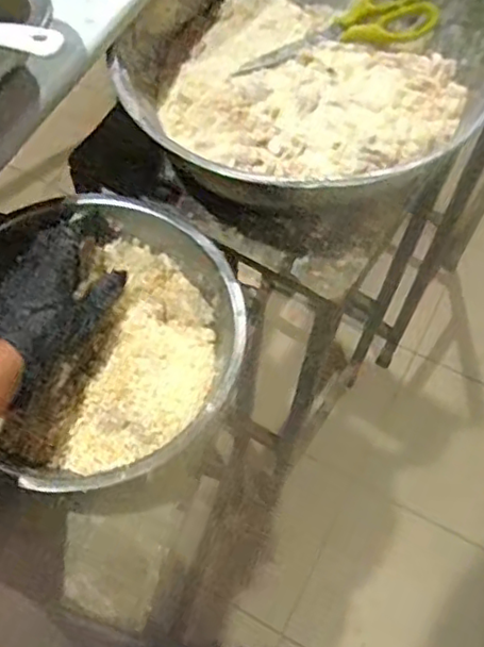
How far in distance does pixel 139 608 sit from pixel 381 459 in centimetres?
84.9

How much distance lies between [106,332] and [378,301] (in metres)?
0.628

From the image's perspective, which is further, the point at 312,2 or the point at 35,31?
the point at 312,2

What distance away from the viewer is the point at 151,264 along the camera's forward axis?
563 mm

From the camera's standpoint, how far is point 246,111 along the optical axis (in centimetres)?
61.5

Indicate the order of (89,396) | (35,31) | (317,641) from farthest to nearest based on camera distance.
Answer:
(317,641)
(89,396)
(35,31)

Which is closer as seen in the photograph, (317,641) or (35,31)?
(35,31)

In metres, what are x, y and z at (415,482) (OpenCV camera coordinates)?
(0.330, 0.304, 1.320)

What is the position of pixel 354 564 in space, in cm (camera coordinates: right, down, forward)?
(19.6, 42.1, 119.5)

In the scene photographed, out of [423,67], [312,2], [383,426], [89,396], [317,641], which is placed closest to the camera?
[89,396]

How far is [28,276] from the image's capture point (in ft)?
1.604

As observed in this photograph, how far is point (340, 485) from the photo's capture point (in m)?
1.246

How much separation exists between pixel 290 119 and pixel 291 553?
841 millimetres

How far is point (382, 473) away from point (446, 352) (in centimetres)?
29.6

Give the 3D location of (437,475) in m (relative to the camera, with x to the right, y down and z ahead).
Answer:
(0.375, 0.292, 1.332)

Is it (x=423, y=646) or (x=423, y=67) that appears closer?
(x=423, y=67)

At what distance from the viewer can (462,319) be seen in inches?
56.44

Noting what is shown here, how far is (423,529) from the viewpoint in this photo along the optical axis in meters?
1.208

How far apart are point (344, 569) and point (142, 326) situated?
826mm

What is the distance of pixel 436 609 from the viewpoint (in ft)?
3.876

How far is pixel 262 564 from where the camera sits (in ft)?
3.893

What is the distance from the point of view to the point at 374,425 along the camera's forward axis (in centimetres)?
132.5

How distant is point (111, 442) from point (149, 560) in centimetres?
9.1
